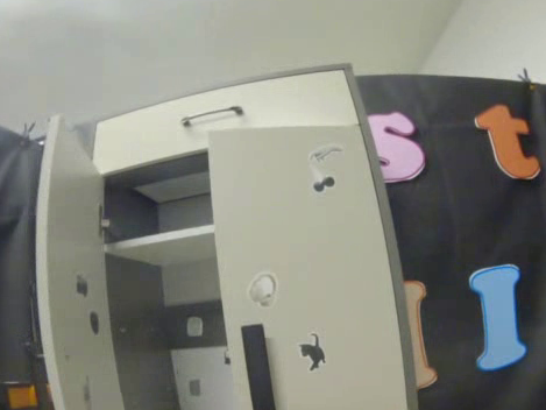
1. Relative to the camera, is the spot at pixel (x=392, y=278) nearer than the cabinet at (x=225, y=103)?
yes
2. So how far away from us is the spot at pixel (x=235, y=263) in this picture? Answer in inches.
Maybe 19.2 inches.
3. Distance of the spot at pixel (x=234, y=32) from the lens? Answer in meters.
Maybe 2.186 meters.
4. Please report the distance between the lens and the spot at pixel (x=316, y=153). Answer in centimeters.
57.6 centimeters or so.
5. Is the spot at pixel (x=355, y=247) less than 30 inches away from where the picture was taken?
yes
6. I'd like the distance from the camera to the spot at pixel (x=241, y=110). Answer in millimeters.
It's roughly 686 millimeters from the lens.
